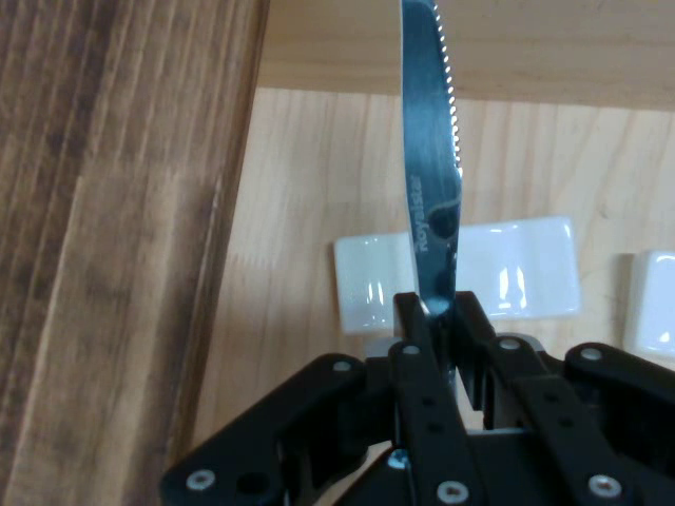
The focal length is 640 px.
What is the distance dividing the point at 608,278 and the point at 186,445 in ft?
0.60

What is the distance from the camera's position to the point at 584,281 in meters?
0.27

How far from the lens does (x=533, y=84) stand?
0.910 feet

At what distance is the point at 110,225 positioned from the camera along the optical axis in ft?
0.65

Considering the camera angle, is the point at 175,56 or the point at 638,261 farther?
the point at 638,261

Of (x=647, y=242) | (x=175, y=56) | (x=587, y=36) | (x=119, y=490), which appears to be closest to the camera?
(x=119, y=490)

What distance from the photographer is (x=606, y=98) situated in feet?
0.92

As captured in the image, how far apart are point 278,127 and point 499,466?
0.759 feet

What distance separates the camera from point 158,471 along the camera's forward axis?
180mm

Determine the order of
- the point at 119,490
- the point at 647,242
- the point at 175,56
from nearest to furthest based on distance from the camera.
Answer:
1. the point at 119,490
2. the point at 175,56
3. the point at 647,242

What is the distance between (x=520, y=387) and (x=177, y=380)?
103 millimetres

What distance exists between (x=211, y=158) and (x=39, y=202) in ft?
0.19

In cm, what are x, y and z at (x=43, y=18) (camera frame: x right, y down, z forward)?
(-10.1, -8.0, 22.0)

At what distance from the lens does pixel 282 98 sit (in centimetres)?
31.2

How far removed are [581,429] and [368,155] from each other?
0.689ft

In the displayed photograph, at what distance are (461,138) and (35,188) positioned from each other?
0.593ft

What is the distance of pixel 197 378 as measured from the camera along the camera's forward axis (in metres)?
0.19

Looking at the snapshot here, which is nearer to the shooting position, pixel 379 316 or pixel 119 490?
pixel 119 490

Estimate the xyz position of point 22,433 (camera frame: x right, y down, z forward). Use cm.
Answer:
(-9.3, 5.3, 18.9)

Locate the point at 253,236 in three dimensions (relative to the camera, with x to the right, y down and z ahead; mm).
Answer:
(-40, -7, 300)

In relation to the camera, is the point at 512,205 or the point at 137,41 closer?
the point at 137,41

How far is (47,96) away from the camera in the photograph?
0.21 m

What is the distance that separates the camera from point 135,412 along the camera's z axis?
0.18m
